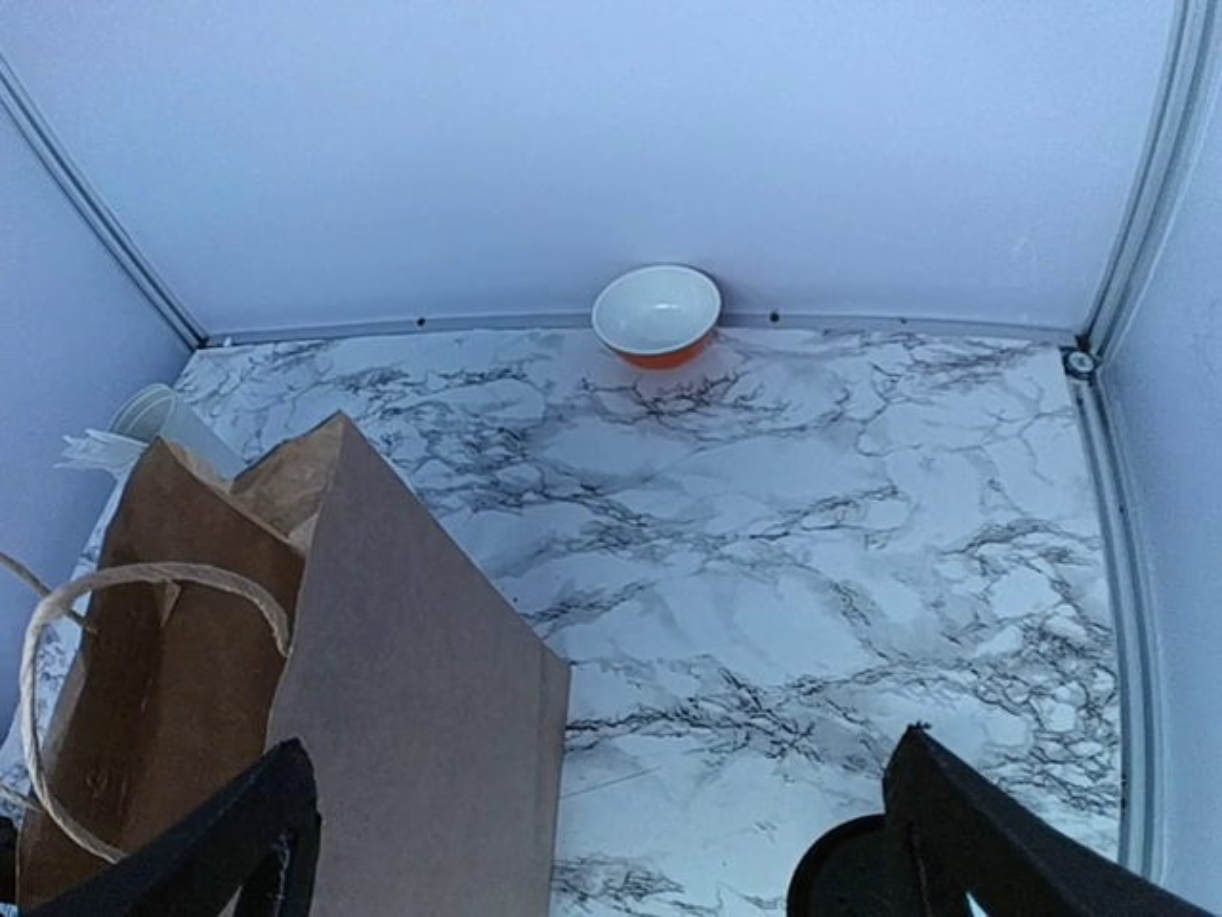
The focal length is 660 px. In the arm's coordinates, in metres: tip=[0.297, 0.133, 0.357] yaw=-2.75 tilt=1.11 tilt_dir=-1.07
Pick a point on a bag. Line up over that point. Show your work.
Bag: pixel (422, 696)
Spot straight below the gripper: (715, 850)
Offset right in the image ~ -0.098 m
Offset up in the image ~ 0.054 m
Image right, in the arm's axes = (cos(yaw), sin(yaw)) = (cos(-2.75), sin(-2.75)) = (-0.924, -0.382)
Image up, in the arm's axes = (-sin(yaw), cos(yaw)) = (0.382, -0.924)
Move = offset right * image right + offset up * image up = -0.098 * (-0.924, -0.382) + 0.054 * (0.382, -0.924) = (0.111, -0.012) m
New position = tip + move = (0.297, 0.133) + (0.111, -0.012) = (0.408, 0.121) m
Length of the move = sqrt(0.111**2 + (-0.012)**2) = 0.112 m
Lined up before moving (within 0.02 m)? 0.112 >= 0.02, so no
